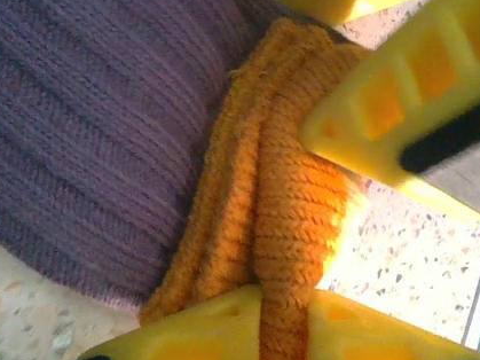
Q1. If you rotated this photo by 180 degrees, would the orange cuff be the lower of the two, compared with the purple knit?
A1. no

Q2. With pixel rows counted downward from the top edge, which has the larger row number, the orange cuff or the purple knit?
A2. the orange cuff

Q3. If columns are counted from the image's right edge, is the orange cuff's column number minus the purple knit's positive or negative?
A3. negative

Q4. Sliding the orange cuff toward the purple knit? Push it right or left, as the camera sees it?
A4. left

